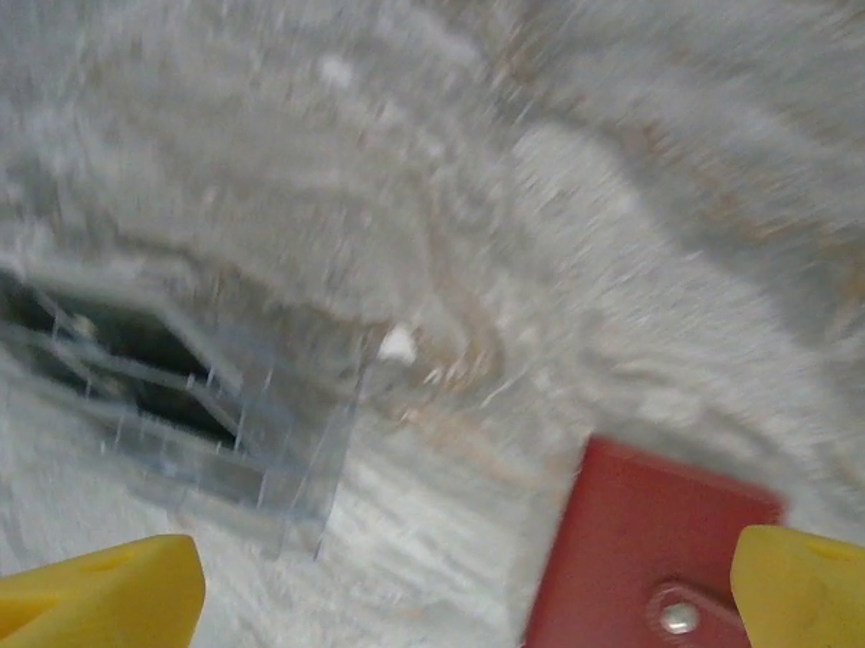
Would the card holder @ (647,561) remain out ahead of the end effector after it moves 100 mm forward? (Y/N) N.
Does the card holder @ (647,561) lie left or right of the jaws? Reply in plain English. The side of the gripper that the card holder @ (647,561) is on is the right.
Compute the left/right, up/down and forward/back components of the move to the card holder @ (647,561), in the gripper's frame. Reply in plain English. In the gripper frame, the offset from the fingertips to the card holder @ (647,561) is 68 mm to the right, 90 mm down and 85 mm forward.
